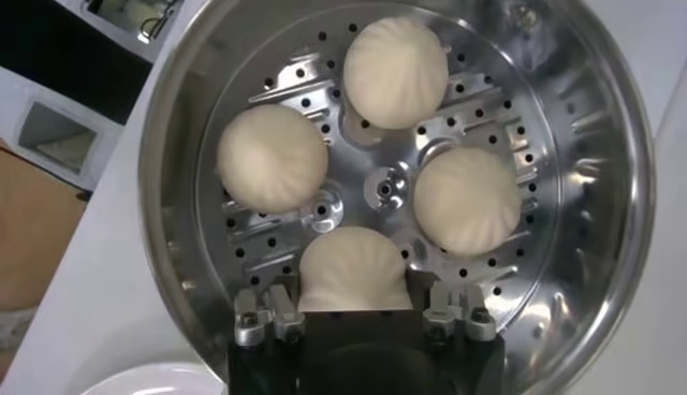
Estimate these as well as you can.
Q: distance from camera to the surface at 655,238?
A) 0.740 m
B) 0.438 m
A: B
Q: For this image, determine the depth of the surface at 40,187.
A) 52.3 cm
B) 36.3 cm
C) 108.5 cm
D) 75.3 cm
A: C
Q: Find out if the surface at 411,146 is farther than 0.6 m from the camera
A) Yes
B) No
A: B
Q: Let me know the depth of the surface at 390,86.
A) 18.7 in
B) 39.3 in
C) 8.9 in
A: C
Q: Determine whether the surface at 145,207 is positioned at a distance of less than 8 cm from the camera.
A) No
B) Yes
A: A
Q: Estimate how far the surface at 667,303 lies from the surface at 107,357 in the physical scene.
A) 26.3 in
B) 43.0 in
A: A
